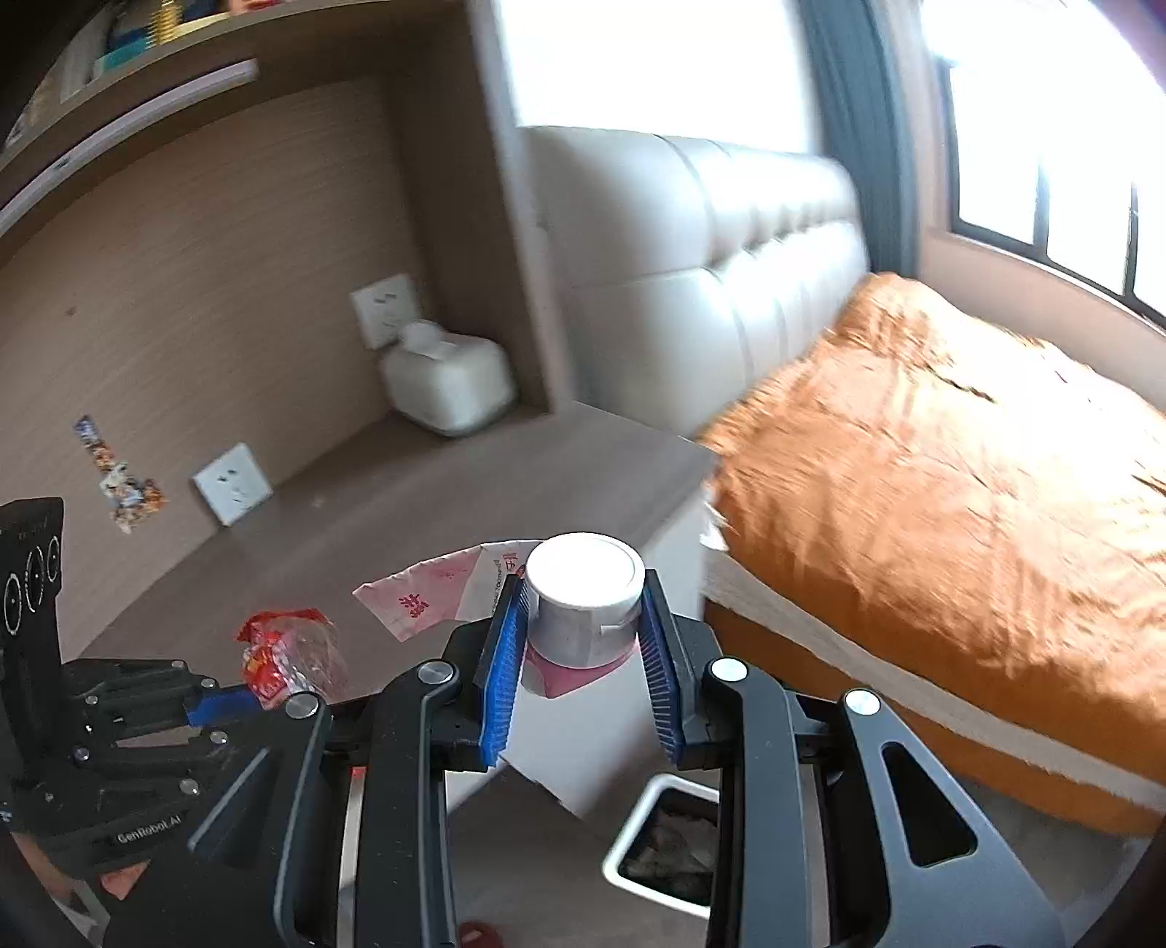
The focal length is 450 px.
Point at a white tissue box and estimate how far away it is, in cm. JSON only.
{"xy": [451, 383], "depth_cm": 47.5}
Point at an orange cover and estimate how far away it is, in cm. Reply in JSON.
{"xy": [937, 482], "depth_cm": 66.8}
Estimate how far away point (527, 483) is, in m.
0.43
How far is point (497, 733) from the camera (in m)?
0.07
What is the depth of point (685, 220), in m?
0.65
